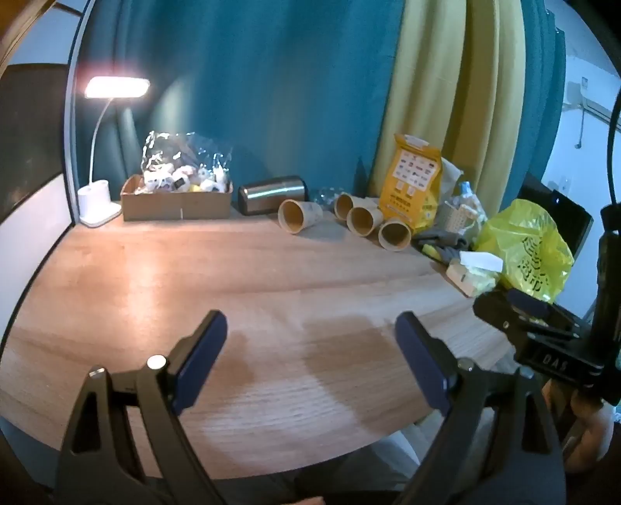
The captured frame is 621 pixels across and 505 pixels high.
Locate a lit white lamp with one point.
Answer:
(99,200)

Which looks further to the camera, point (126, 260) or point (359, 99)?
point (359, 99)

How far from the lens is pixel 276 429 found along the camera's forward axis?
0.597ft

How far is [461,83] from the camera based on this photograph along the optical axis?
542 millimetres

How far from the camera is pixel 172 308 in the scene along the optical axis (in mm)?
274

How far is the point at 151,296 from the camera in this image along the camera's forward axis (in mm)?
278

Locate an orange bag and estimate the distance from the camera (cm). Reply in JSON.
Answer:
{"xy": [413, 181], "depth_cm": 55.4}

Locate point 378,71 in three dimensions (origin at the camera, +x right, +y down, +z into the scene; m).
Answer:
(0.198, -0.508, 0.510)

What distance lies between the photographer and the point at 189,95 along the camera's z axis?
402 millimetres

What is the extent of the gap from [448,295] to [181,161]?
0.638m

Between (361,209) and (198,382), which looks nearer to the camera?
(198,382)

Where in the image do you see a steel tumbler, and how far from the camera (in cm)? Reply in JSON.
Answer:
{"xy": [272, 193], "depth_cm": 53.8}

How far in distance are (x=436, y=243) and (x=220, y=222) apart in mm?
507

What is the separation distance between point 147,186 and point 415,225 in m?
0.628

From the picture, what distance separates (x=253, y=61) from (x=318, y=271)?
49.2 cm

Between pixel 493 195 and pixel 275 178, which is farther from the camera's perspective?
pixel 493 195

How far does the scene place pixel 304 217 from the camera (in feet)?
1.586

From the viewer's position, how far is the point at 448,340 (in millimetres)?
321

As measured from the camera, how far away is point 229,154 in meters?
0.530

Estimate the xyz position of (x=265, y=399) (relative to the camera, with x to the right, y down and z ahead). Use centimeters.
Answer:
(-4.4, 15.1, 20.8)
